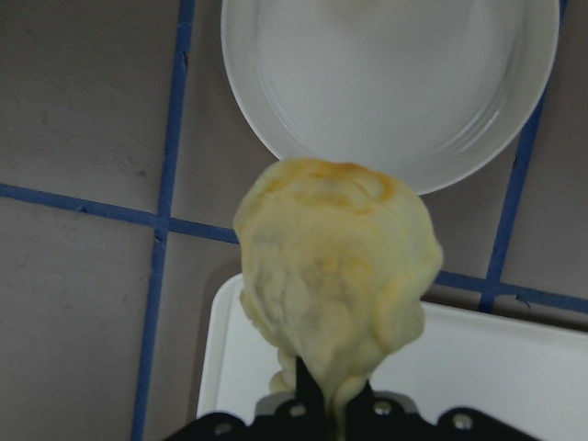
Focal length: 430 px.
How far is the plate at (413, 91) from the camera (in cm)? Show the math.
Real size ≈ 18.6 cm
Edges: (235, 96), (539, 96)
Apparent size = 539 - 235 = 304 px
Depth = focal length × real size / apparent size = 430 × 18.6 / 304 = 26.3 cm
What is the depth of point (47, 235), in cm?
32.0
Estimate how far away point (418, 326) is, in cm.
13.6
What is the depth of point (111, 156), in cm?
30.6
